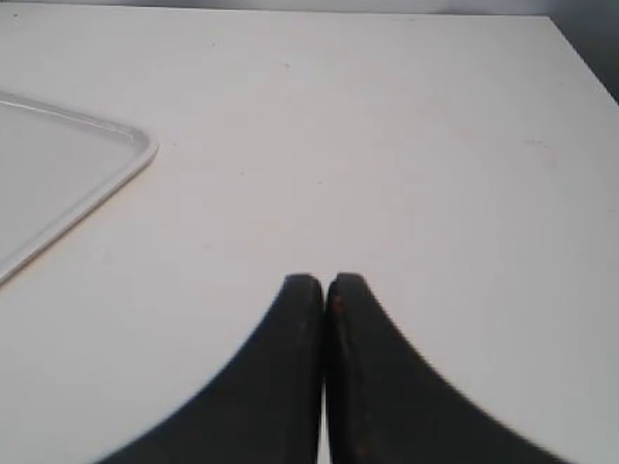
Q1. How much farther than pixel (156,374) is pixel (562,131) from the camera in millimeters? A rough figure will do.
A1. Measured from the camera, pixel (562,131) sits behind pixel (156,374) by 192mm.

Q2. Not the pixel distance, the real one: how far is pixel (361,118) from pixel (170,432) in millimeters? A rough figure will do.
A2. The vector from pixel (361,118) to pixel (170,432) has a length of 476mm.

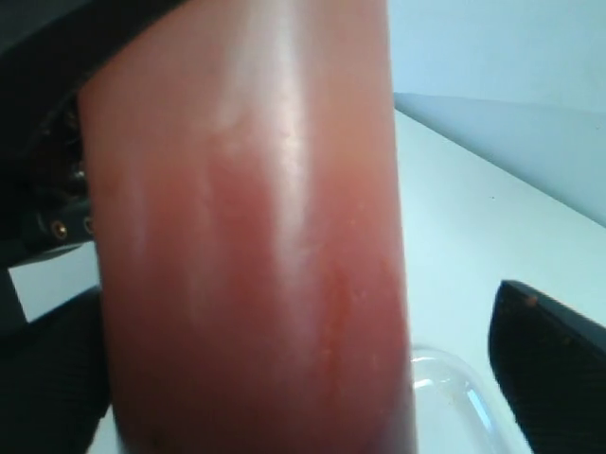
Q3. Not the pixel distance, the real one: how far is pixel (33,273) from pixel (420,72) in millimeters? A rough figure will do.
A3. The vector from pixel (33,273) to pixel (420,72) has a length of 351mm.

